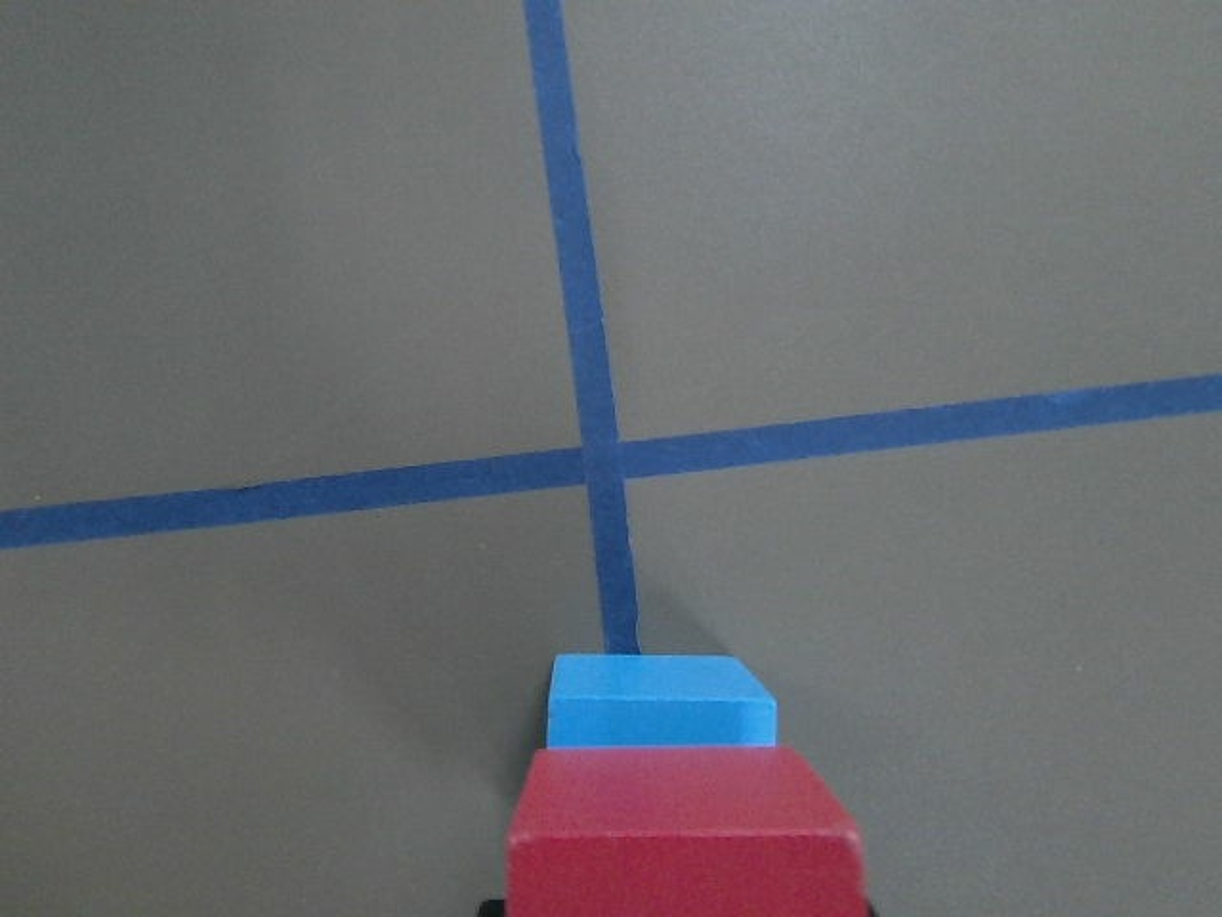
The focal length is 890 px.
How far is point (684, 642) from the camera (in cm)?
23.5
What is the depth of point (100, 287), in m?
0.23
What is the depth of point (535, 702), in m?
0.23
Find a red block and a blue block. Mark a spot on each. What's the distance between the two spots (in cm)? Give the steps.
Red block: at (684, 831), depth ~ 13.0 cm
Blue block: at (659, 702), depth ~ 18.3 cm
Difference in the image plane ~ 0.5 cm
Depth difference = 18.3 - 13.0 = 5.3 cm
Total distance = sqrt(difference in the image plane**2 + depth difference**2) = sqrt(0.5**2 + 5.3**2) = 5.3 cm
